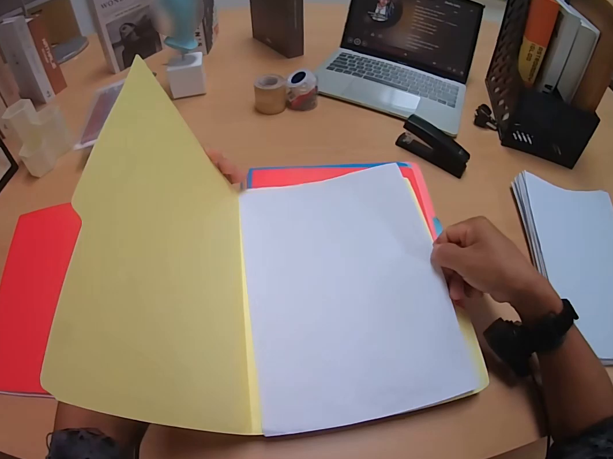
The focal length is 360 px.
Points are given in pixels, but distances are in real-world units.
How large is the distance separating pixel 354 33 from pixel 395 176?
1.587ft

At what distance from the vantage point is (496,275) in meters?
0.30

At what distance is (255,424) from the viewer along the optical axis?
0.28 metres

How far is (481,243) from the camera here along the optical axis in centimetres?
32.0

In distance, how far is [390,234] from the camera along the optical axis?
404mm

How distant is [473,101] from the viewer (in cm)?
66.3

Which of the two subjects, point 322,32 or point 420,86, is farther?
point 322,32

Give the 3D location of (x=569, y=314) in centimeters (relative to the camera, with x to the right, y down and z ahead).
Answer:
(26.5, 8.1, 27.5)

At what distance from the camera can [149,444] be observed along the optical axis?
27.2cm

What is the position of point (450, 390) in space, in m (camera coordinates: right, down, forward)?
(0.142, 0.153, 0.297)

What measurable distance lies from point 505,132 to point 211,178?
0.52 meters

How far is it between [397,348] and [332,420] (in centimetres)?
9.3

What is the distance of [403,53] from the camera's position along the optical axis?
715 millimetres

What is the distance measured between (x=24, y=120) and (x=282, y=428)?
619mm

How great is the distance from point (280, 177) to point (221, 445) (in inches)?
12.94

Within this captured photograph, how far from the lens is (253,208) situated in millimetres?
430

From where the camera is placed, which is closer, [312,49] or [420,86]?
[420,86]

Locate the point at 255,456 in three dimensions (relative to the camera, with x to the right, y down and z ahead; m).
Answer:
(-0.045, 0.220, 0.289)

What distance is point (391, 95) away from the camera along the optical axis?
1454 mm

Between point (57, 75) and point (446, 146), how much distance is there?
88.2 centimetres
